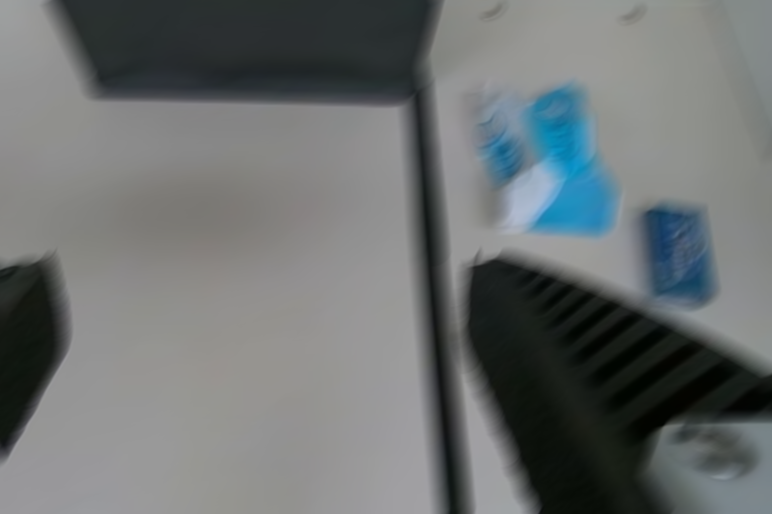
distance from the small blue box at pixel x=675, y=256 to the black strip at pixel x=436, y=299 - 0.191 metres.
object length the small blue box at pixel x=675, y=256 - 0.080 metres.
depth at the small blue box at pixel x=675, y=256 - 0.455 metres.
